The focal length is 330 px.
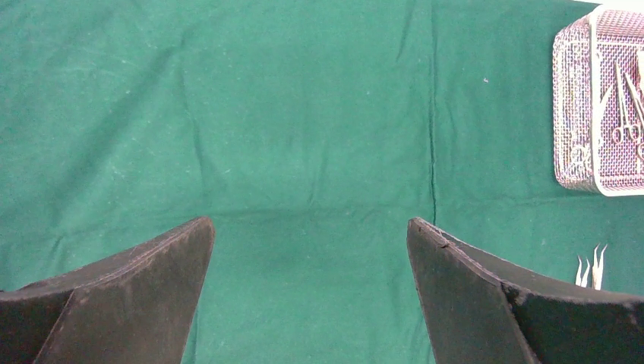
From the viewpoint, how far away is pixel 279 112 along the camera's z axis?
0.40 metres

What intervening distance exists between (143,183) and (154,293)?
310mm

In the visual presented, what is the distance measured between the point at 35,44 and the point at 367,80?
14.55 inches

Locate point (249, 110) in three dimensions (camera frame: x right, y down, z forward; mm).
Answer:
(-84, -90, 391)

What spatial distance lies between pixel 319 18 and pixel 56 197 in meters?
0.36

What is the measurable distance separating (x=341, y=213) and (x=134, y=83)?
0.28 metres

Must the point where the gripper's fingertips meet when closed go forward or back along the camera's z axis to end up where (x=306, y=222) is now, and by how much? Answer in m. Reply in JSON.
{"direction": "forward", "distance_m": 0.259}

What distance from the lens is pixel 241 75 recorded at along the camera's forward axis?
1.273 ft

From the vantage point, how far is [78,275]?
8.2cm

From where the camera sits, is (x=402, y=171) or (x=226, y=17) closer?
(x=226, y=17)

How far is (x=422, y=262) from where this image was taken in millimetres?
125

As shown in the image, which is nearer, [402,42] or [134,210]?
[134,210]

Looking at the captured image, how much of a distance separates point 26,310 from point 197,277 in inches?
3.02

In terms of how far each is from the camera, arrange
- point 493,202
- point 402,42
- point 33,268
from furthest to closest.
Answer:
1. point 493,202
2. point 402,42
3. point 33,268

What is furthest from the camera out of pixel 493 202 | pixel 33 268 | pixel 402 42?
pixel 493 202

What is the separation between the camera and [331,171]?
1.358 feet

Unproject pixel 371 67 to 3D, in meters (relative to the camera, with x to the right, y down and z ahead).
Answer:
(0.066, -0.153, 0.423)

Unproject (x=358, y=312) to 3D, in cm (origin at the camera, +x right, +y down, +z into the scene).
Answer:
(4.9, 16.4, 42.5)

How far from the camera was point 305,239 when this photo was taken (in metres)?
0.41

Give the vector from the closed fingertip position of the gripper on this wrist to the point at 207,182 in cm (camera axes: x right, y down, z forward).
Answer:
(-12.6, -2.1, 23.2)

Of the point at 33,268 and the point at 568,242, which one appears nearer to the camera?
the point at 33,268

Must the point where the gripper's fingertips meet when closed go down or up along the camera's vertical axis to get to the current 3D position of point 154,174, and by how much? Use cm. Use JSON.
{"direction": "up", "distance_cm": 3.1}

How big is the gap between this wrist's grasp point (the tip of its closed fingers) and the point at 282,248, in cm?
26.3

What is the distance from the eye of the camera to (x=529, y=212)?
0.48m

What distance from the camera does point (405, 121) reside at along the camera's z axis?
43.5 centimetres

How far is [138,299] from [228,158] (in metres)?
0.31

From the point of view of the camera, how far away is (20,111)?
34.0 cm
